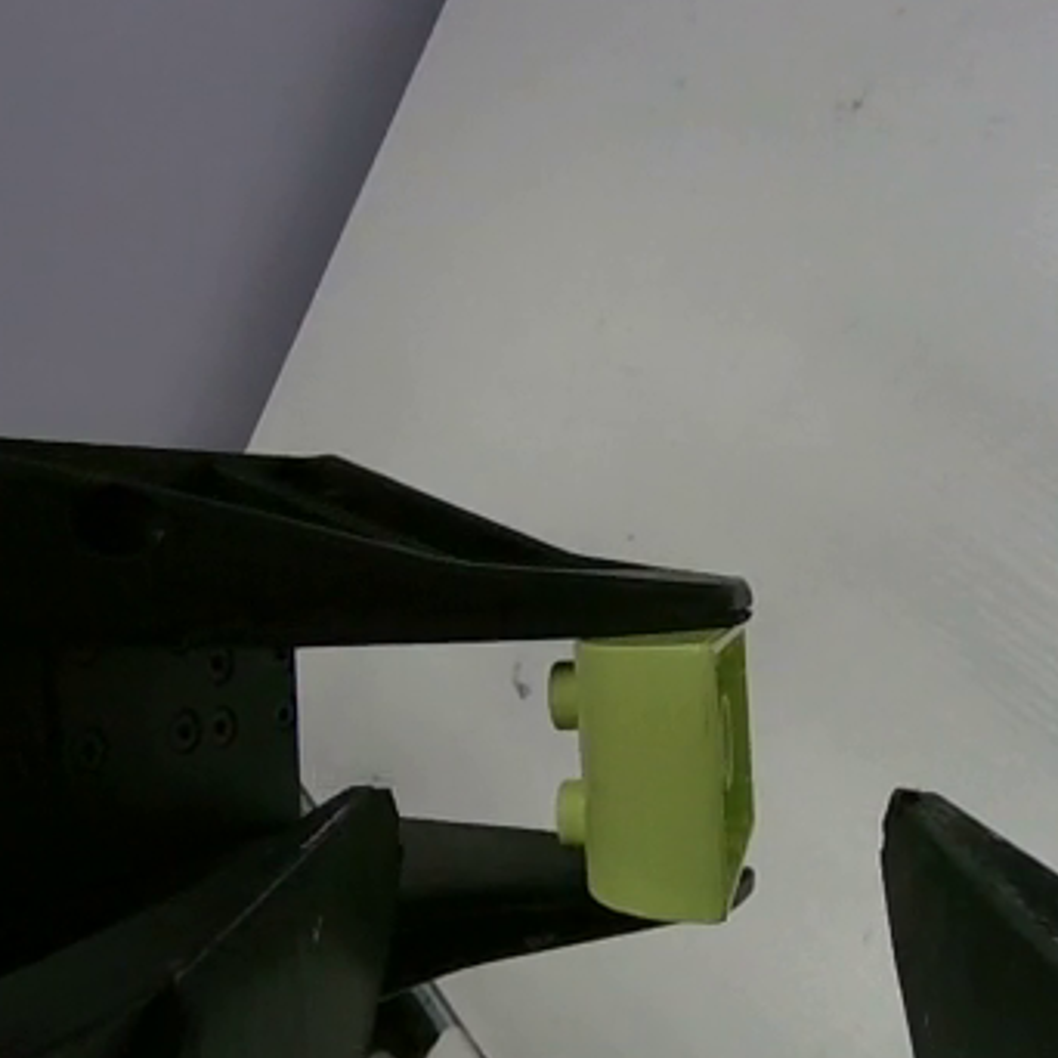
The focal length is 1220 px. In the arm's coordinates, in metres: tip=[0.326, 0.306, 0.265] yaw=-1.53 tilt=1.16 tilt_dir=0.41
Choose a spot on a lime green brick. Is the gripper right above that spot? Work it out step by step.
Lime green brick: at (663, 771)
Where the gripper would land: (636, 812)
Offset right in the picture ≈ 0.007 m
Offset up in the picture ≈ 0.005 m
Picture right, in the arm's axes = (cos(yaw), sin(yaw)) = (cos(-1.53), sin(-1.53)) = (0.041, -0.999)
Picture up, in the arm's axes = (-sin(yaw), cos(yaw)) = (0.999, 0.041)
Move = offset right · picture right + offset up · picture up = 0.007 · (0.041, -0.999) + 0.005 · (0.999, 0.041) = (0.005, -0.007) m
Goal = tip + move = (0.326, 0.306) + (0.005, -0.007) = (0.331, 0.299) m
Distance to move = √(0.005² + (-0.007)²) = 0.009 m
Lined up (within 0.02 m)? 0.009 < 0.02, so yes
